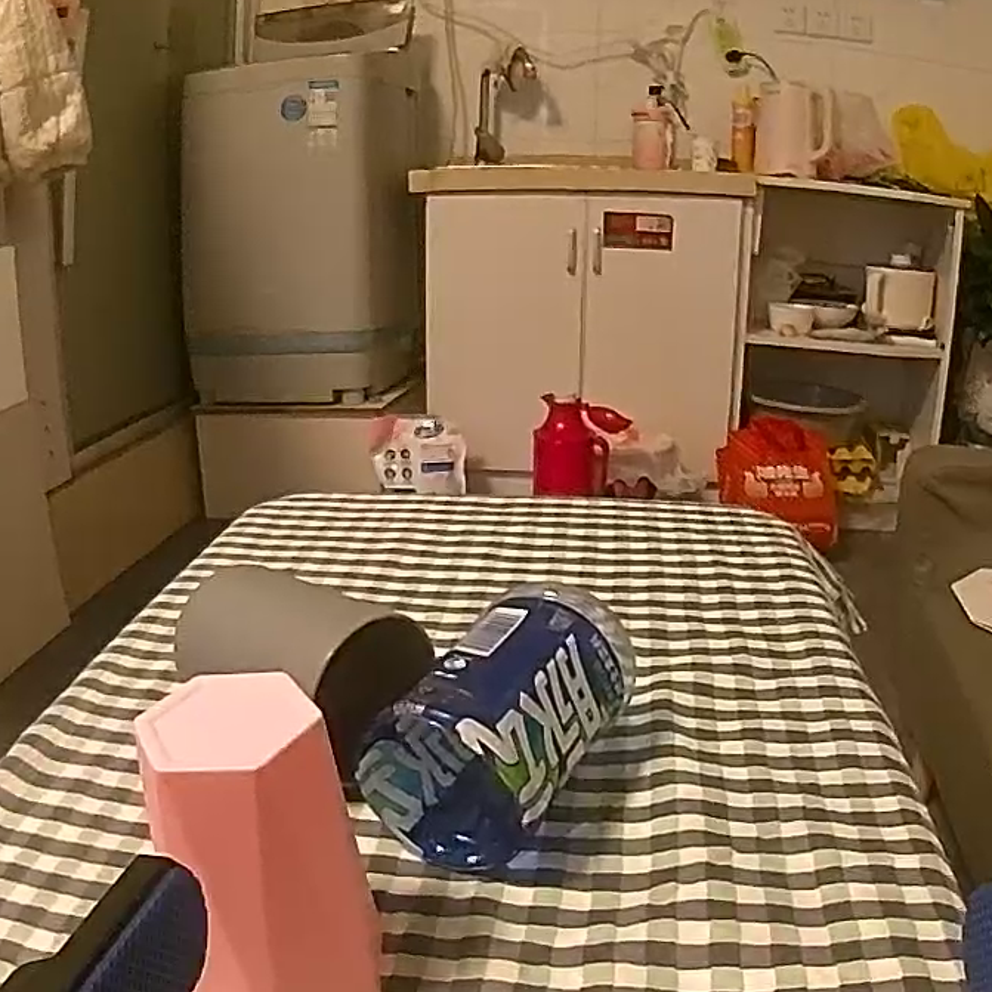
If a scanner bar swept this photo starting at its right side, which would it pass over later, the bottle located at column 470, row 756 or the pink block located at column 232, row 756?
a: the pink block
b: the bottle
a
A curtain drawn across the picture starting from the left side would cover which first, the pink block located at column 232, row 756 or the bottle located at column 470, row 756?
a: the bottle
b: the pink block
b
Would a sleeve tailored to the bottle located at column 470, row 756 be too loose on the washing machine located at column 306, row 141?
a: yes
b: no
b
